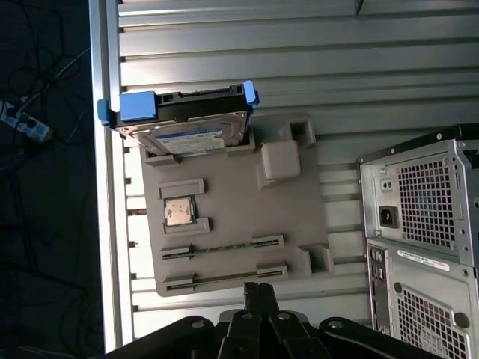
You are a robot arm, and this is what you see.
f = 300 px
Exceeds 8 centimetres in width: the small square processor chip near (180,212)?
No.
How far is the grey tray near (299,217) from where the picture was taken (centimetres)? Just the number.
36.7
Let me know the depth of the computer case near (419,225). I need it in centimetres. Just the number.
28.5
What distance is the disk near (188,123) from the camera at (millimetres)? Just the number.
229
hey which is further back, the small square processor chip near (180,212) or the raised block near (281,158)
small square processor chip
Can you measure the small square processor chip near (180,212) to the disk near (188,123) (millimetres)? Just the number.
152
